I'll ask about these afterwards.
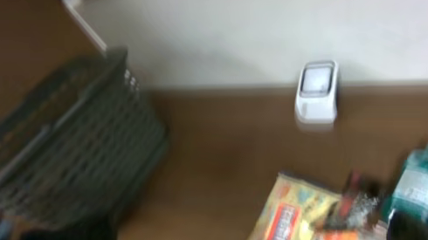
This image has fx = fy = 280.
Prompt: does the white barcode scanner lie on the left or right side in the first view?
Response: right

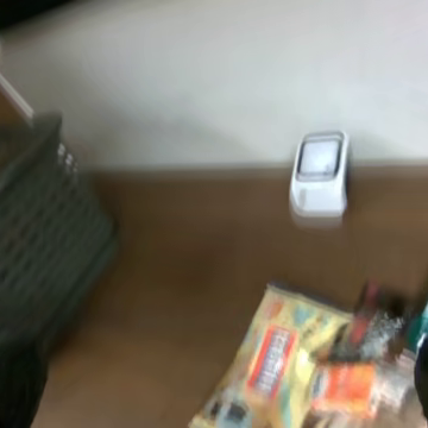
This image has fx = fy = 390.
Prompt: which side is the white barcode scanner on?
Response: right

